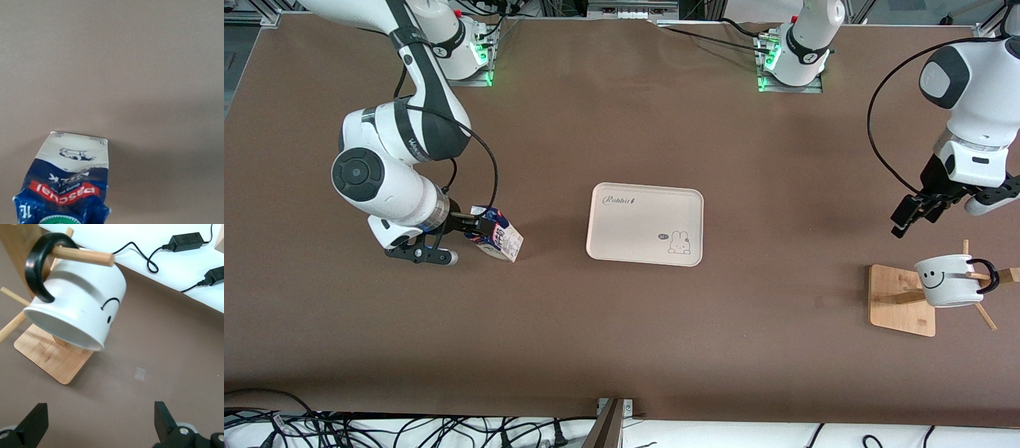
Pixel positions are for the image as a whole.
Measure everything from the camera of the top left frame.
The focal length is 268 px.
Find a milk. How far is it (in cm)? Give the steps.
Pixel: (61, 204)
Endpoints: (16, 214), (103, 223)
Size in pixels = sqrt((103 - 16)^2 + (223 - 214)^2) = 87 px
True size ≈ 5.6 cm
Depth = focal length * true size / size in pixels = 268 * 5.6 / 87 = 17.3 cm
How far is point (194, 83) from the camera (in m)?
0.33
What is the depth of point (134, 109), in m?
0.34
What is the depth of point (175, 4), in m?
0.31
